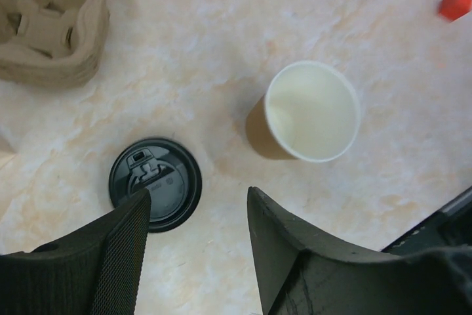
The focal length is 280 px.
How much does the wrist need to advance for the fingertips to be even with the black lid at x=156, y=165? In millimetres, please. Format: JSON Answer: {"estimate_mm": 96}
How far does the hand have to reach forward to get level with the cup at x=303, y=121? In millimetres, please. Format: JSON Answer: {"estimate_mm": 156}
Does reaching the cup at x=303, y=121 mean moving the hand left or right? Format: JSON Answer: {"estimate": "right"}
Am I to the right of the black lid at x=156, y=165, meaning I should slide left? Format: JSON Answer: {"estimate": true}
